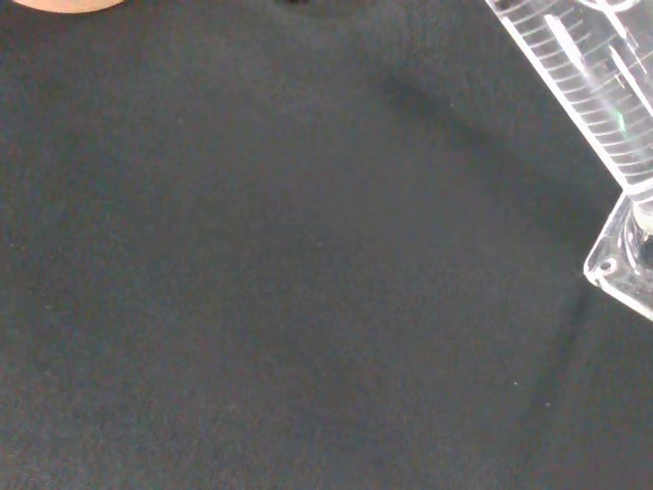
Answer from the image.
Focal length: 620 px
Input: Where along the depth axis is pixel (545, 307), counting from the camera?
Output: Roughly 0.271 metres.
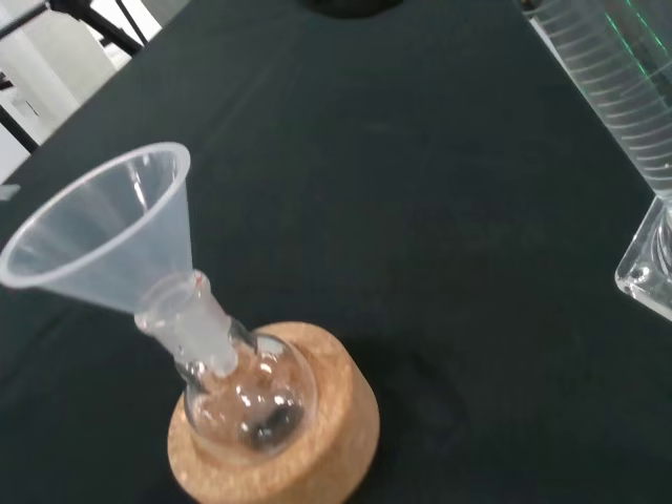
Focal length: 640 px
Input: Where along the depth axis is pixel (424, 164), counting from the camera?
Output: Roughly 0.366 metres.
